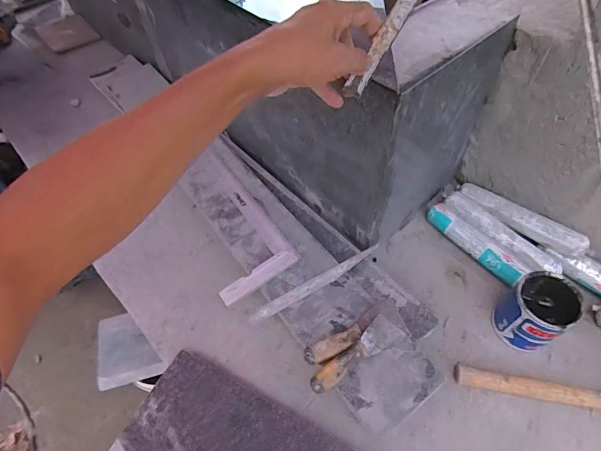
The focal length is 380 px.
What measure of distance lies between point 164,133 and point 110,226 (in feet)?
0.272

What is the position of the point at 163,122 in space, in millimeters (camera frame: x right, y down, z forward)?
(-106, -80, 295)

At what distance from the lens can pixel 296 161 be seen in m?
0.825

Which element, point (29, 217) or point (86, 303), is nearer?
point (29, 217)

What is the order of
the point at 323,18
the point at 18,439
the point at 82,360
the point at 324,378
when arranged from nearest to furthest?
1. the point at 323,18
2. the point at 324,378
3. the point at 18,439
4. the point at 82,360

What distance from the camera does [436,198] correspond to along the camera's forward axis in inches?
35.57

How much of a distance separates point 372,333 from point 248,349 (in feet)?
0.802

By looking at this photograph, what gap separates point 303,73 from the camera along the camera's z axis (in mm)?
332

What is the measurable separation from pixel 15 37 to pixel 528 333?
1.808m

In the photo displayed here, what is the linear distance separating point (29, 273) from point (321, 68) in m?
0.274

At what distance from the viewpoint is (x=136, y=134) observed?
0.944 feet

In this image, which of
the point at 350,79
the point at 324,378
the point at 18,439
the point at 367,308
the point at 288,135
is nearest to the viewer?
the point at 350,79

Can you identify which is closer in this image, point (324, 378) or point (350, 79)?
point (350, 79)

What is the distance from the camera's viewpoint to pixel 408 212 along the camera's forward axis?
846mm

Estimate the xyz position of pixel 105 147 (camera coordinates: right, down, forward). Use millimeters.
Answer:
(-142, -57, 276)

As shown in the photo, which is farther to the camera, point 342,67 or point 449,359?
point 449,359

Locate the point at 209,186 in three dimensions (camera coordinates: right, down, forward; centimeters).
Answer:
(-20.7, -8.8, 85.8)

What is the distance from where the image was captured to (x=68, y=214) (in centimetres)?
26.0

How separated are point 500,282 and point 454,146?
0.294m

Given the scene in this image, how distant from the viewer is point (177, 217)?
3.007ft

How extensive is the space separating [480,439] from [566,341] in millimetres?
249

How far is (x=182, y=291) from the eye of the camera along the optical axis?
0.821m

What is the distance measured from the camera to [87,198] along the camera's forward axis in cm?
26.6
